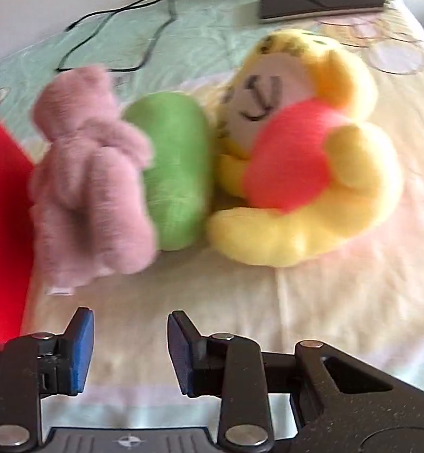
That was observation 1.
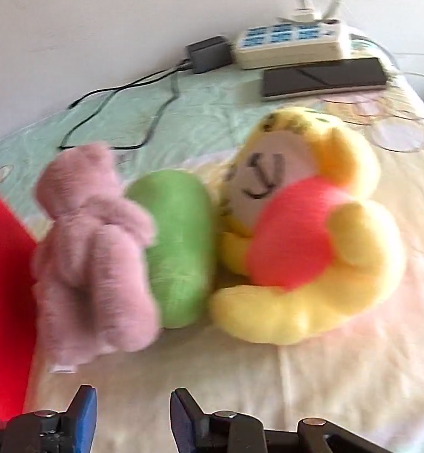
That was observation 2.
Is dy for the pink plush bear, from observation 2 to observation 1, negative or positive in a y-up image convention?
positive
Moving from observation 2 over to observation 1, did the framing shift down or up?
down
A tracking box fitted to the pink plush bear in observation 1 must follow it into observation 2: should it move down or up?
down
